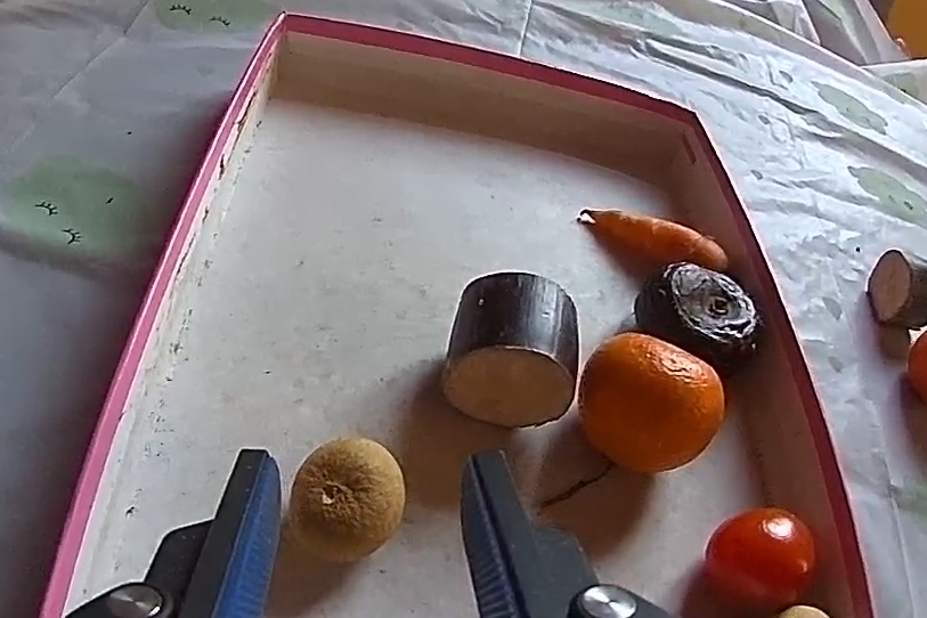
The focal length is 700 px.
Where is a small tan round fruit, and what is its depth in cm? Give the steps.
Pixel: (349, 487)
Endpoints: (347, 438), (347, 561)
Size in the image = 561 - 438 = 123 px
Physical size ≈ 2.7 cm
Depth = focal length · physical size / size in the image = 700 · 2.7 / 123 = 15.4 cm
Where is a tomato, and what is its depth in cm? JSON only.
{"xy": [761, 554], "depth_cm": 14.8}
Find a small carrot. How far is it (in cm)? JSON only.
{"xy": [666, 241], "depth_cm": 23.6}
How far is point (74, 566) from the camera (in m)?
0.12
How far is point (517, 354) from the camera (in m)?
0.17
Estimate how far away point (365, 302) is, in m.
0.21
